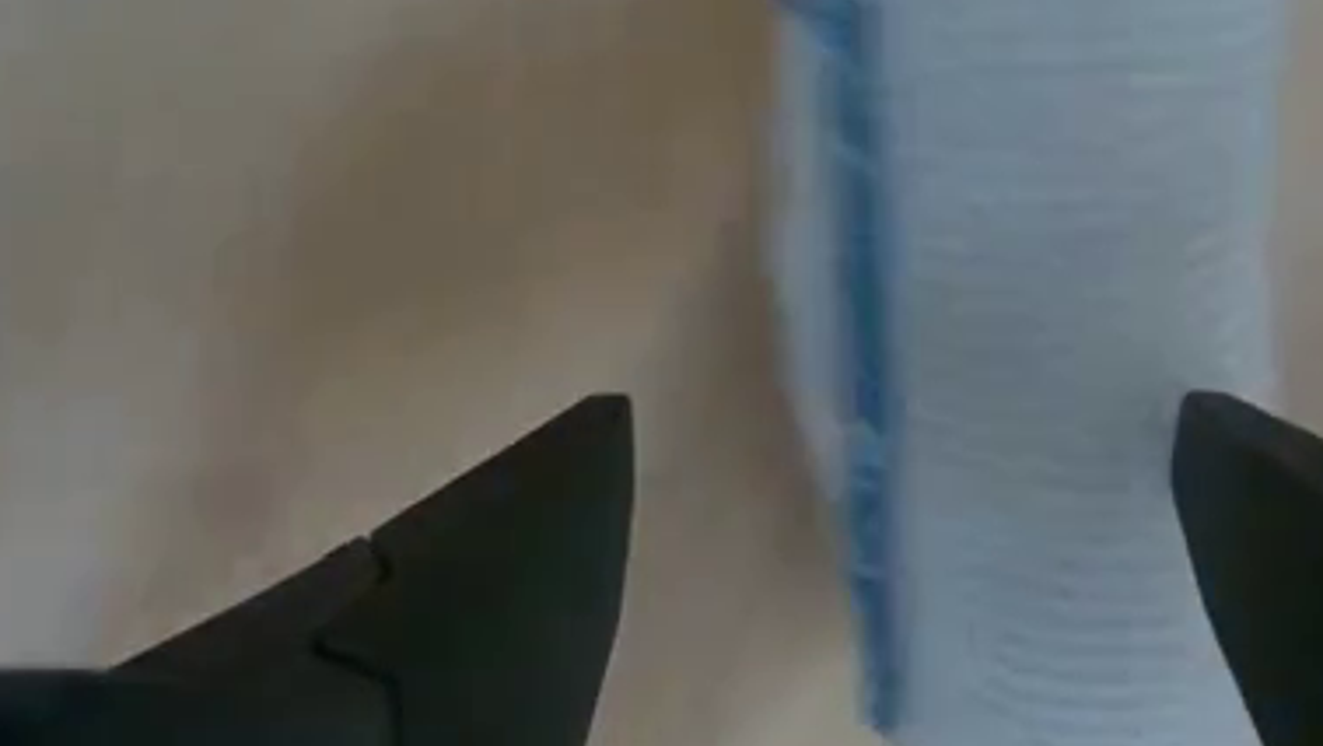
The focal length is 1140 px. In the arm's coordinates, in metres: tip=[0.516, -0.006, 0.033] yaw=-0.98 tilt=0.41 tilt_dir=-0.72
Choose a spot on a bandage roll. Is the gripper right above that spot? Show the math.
Bandage roll: at (1051, 288)
Going straight down, the gripper lands at: (841, 381)
Error right in the image ~ 0.019 m
Error up in the image ~ 0.012 m
Image right, in the arm's axes = (cos(yaw), sin(yaw)) = (cos(-0.98), sin(-0.98)) = (0.557, -0.830)
Image up, in the arm's axes = (-sin(yaw), cos(yaw)) = (0.830, 0.557)
Move = error right * image right + error up * image up = 0.019 * (0.557, -0.830) + 0.012 * (0.830, 0.557) = (0.021, -0.009) m
Goal = tip + move = (0.516, -0.006) + (0.021, -0.009) = (0.537, -0.015) m
Length of the move = sqrt(0.021**2 + (-0.009)**2) = 0.023 m
Lined up (within 0.02 m)? 0.023 >= 0.02, so no
